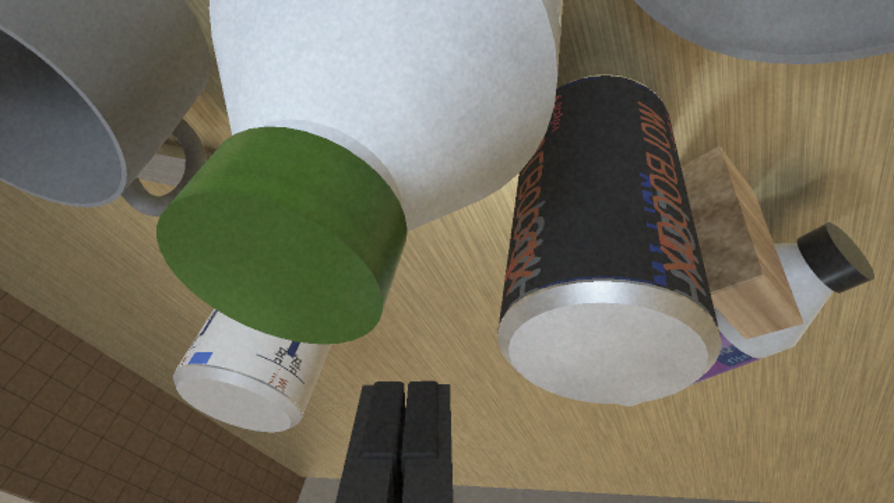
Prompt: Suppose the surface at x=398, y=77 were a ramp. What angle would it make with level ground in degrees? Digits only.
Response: 57

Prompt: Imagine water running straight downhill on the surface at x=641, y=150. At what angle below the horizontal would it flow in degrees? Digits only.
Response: 90

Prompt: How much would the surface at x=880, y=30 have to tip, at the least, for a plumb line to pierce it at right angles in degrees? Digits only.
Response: 49

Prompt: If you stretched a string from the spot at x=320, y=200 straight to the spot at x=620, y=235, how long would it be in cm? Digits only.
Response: 10.5

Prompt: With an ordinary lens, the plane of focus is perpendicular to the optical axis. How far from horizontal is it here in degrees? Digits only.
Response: 49

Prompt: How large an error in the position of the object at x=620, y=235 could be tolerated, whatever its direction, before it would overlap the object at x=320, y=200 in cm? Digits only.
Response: 3.6

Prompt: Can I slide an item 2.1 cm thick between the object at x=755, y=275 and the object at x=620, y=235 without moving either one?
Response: Nope

